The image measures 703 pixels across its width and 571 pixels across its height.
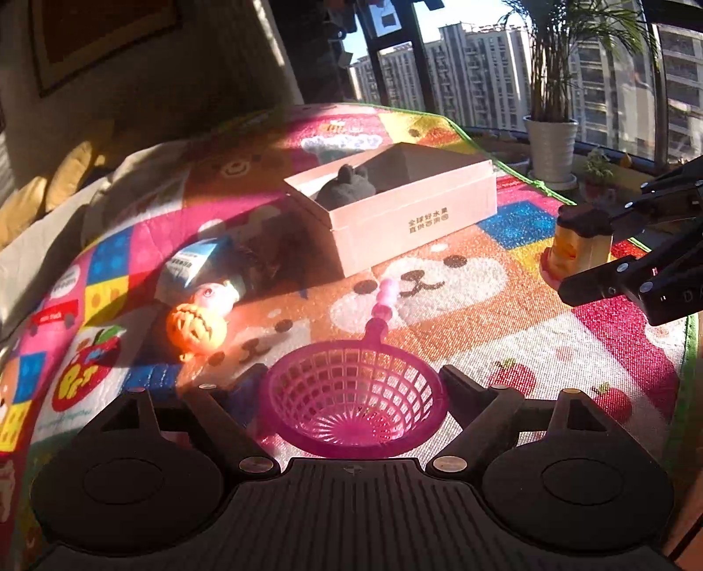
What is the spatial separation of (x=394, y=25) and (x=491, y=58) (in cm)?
93.2

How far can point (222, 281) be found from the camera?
1.007ft

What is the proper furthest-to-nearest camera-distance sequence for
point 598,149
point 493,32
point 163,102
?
1. point 493,32
2. point 598,149
3. point 163,102

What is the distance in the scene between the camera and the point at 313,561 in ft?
0.121

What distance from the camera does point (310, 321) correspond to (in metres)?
0.270

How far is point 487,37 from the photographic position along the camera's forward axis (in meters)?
1.776

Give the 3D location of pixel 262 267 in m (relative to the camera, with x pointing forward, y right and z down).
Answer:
(0.331, -0.092, -0.024)

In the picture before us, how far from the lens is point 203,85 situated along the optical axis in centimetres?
97.3

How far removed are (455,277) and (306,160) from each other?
1.210 ft

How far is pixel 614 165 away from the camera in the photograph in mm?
1291

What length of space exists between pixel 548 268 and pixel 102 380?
39.7cm

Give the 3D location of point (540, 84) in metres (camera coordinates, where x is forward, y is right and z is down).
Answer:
(1.287, 1.007, -1.101)

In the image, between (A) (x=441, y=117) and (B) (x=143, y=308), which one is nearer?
(B) (x=143, y=308)

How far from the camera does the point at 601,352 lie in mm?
168

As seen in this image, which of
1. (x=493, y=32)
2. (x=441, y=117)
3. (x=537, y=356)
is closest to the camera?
(x=537, y=356)

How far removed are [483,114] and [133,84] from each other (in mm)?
2411

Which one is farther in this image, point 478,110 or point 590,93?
point 478,110

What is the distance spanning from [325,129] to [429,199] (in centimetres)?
36.4

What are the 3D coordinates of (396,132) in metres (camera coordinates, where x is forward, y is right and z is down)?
(0.589, 0.087, -0.310)

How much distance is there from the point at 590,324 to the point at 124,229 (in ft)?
2.096

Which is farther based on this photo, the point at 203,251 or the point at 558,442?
the point at 203,251

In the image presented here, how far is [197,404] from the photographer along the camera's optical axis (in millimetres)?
85

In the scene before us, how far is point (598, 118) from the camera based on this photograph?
1.539 metres
